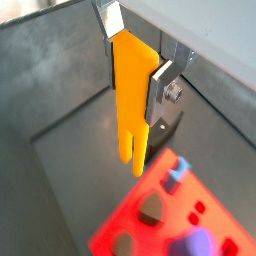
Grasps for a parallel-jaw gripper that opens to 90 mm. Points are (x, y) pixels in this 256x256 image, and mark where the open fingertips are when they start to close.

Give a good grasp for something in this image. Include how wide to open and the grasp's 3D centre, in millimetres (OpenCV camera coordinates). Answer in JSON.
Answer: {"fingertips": [[165, 166], [183, 187]], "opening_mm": 46, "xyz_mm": [100, 73, 318]}

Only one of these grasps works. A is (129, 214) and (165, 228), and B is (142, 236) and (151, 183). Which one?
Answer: B

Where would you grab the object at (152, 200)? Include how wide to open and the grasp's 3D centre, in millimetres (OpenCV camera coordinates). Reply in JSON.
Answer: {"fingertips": [[146, 234], [148, 186]], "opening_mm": 65, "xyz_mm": [41, 111, 288]}

